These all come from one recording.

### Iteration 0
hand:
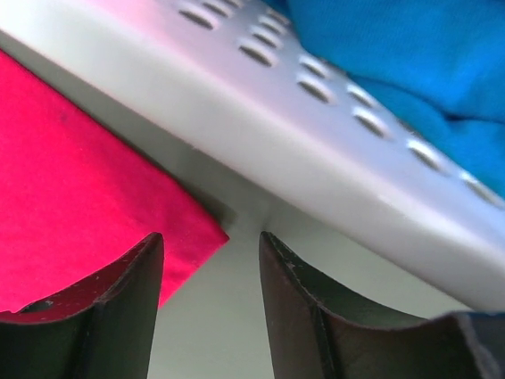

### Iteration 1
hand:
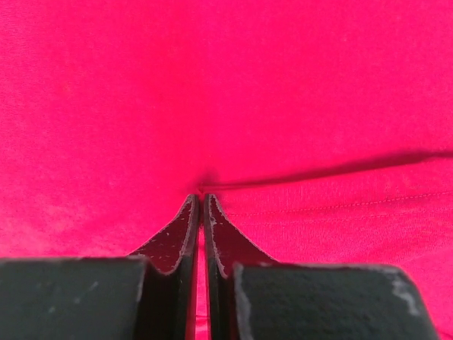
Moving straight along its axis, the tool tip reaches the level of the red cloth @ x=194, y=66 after 34 millimetres.

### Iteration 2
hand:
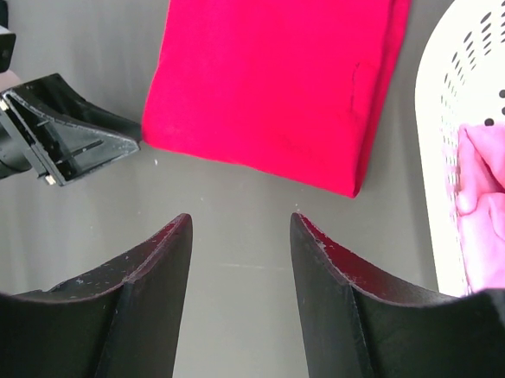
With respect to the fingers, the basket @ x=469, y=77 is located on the right.
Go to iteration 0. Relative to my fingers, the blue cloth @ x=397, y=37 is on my right.
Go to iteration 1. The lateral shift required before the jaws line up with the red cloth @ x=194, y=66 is 3 millimetres to the left.
